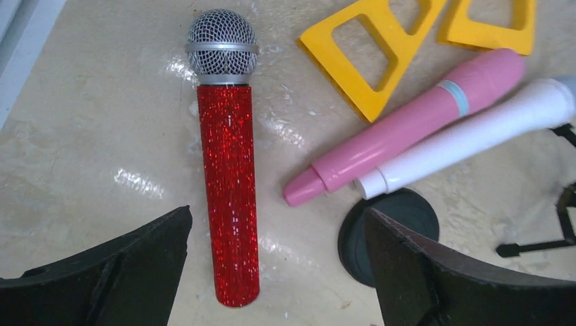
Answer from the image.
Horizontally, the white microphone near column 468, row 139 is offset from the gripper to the right.
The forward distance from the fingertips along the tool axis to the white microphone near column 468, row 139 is 0.113 metres.
